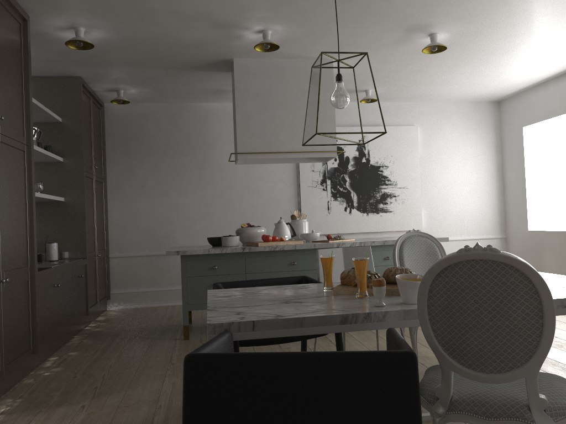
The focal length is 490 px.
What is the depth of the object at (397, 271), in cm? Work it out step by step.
Edge pixels: (386, 283), (409, 268)
Physical size ≈ 12.6 cm
Size in the image = √((409 − 386)² + (283 − 268)²) = 27 px
Depth = focal length × physical size ÷ size in the image = 490 × 12.6 ÷ 27 = 228.7 cm
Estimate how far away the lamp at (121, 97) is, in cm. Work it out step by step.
Edge pixels: (110, 101), (130, 101)
Physical size ≈ 20.8 cm
Size in the image = 130 − 110 = 20 px
Depth = focal length × physical size ÷ size in the image = 490 × 20.8 ÷ 20 = 509.6 cm
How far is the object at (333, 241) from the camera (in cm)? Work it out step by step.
Edge pixels: (312, 241), (354, 240)
Physical size ≈ 37.9 cm
Size in the image = √((354 − 312)² + (241 − 240)²) = 42 px
Depth = focal length × physical size ÷ size in the image = 490 × 37.9 ÷ 42 = 442.2 cm
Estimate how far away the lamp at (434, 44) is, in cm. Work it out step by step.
Edge pixels: (423, 49), (446, 48)
Physical size ≈ 19.2 cm
Size in the image = √((446 − 423)² + (49 − 48)²) = 23 px
Depth = focal length × physical size ÷ size in the image = 490 × 19.2 ÷ 23 = 409.0 cm
